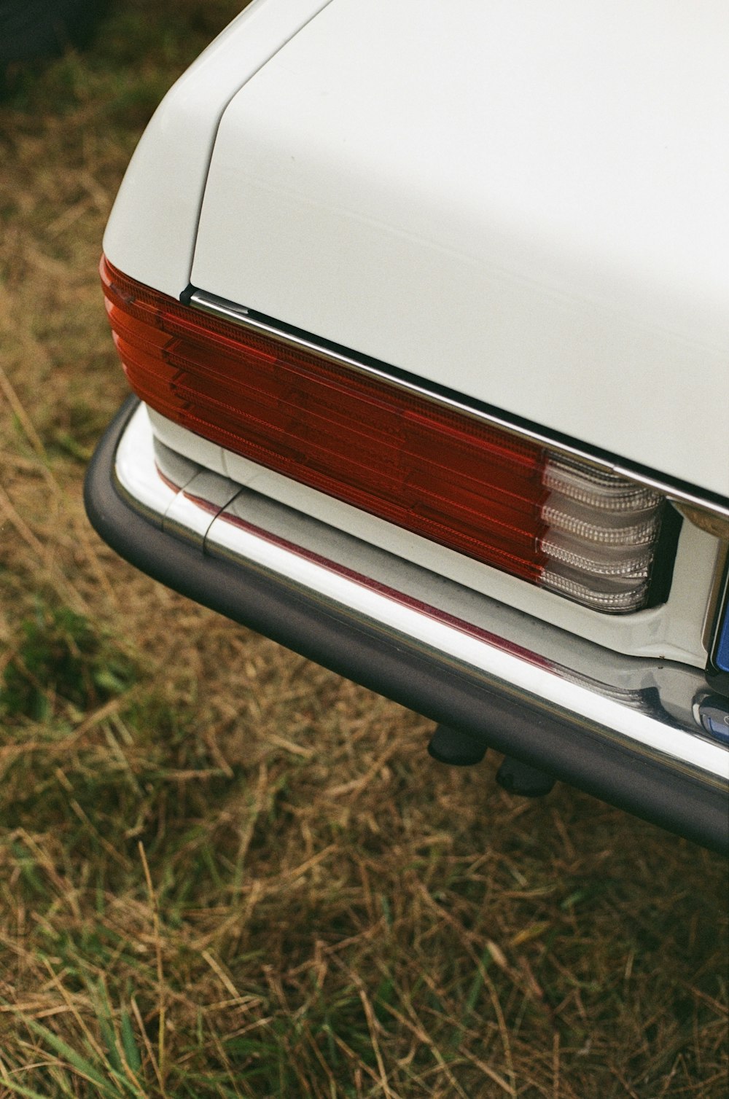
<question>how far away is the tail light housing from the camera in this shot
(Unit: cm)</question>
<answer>The tail light housing sits 113.2 cm from the camera.</answer>
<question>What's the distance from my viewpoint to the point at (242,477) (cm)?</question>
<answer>From the look of it, the point at (242,477) is 126.5 cm from the camera.</answer>
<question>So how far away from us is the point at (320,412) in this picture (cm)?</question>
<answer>The depth of the point at (320,412) is 114.7 cm.</answer>
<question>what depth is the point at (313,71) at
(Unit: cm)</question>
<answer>The distance between the lens and the point at (313,71) is 111.7 cm.</answer>
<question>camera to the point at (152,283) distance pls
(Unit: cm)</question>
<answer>Along the camera's viewing axis, the point at (152,283) is 116.4 cm out.</answer>
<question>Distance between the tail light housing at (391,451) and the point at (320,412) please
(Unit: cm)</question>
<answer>Going straight from the tail light housing at (391,451) to the point at (320,412) covers 6.4 cm.</answer>
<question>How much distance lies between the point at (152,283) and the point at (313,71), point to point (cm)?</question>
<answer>Taking depth into account, the point at (152,283) and the point at (313,71) are 20.1 cm apart.</answer>
